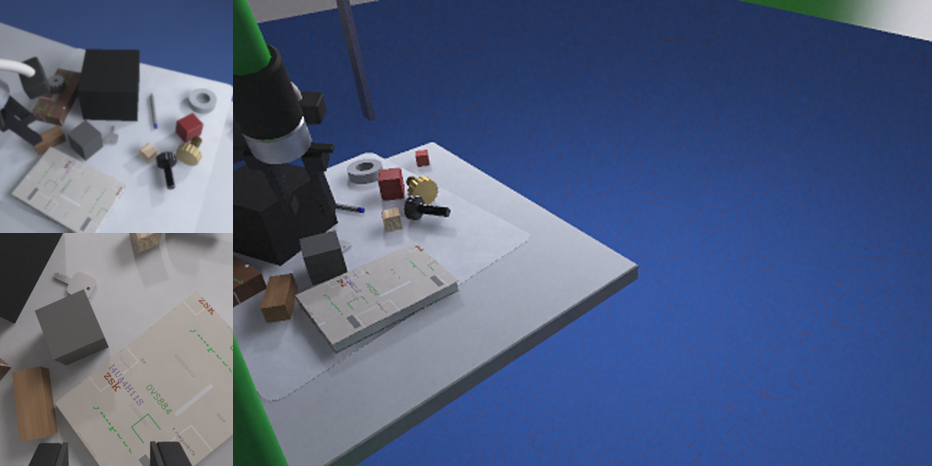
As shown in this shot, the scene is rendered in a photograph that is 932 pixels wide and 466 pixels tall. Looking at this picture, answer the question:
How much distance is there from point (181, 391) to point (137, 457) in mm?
73

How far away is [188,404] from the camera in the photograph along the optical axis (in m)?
0.24

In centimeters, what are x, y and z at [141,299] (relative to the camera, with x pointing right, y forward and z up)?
(2.6, 27.2, 5.3)

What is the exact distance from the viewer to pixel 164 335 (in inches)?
9.75

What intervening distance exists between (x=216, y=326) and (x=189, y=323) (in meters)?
0.03

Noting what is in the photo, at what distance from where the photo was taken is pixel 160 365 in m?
0.24

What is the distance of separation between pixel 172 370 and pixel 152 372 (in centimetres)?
1.8

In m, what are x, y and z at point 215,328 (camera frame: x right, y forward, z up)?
(0.094, 0.246, 0.020)

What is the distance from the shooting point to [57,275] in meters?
0.28

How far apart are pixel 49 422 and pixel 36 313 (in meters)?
0.10

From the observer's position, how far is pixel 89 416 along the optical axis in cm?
23.8

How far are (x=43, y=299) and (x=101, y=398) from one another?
127mm

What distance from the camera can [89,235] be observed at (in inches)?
11.30

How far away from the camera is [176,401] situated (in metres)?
0.24

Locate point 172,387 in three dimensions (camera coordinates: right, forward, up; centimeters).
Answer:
(5.2, 23.9, -3.6)

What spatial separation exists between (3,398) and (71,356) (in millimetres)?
93

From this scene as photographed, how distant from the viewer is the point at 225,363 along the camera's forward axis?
241 mm

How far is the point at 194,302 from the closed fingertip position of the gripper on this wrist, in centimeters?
19.4

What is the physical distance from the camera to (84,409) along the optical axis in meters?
0.24
